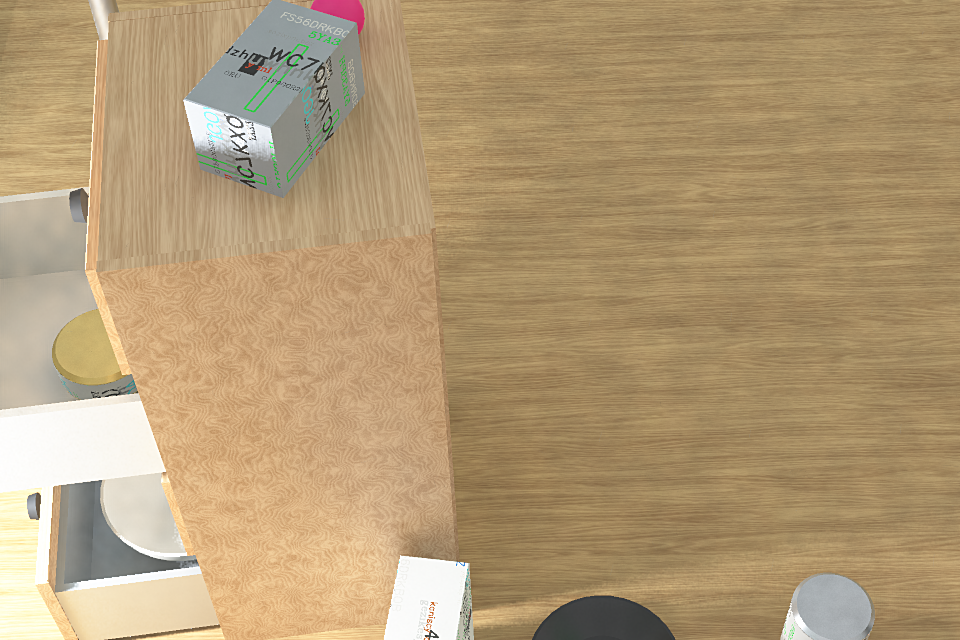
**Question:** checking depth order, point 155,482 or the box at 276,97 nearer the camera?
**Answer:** The box at 276,97

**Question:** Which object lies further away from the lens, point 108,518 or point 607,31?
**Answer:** Point 607,31

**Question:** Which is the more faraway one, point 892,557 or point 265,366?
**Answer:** Point 892,557

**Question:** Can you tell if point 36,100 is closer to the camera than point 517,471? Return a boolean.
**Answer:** False

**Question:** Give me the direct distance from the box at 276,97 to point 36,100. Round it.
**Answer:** About 3 feet

